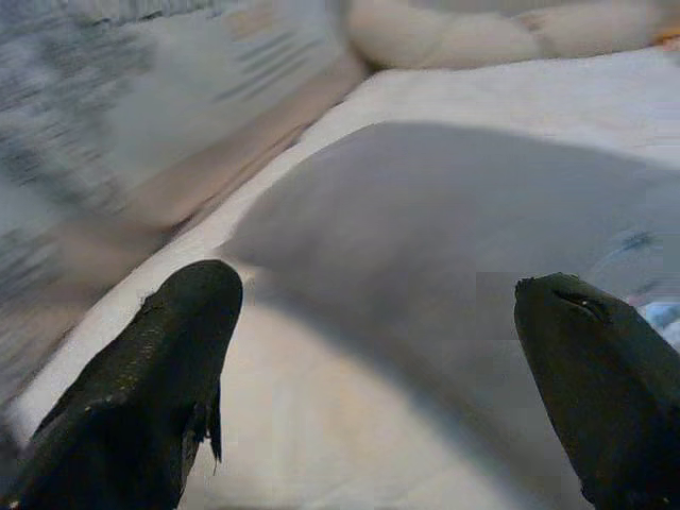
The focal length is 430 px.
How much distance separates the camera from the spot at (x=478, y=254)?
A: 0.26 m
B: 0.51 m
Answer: A
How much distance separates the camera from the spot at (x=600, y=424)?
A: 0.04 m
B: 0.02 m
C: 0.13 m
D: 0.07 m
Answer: D
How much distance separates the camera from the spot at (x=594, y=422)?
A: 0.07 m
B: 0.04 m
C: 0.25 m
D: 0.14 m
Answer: A
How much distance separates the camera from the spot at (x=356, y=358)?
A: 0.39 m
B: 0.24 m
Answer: A
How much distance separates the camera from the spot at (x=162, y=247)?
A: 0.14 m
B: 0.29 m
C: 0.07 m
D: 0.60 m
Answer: D
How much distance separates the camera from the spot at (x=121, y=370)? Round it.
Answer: 0.06 m
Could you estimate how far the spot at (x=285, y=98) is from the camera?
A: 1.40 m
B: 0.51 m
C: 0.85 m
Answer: C
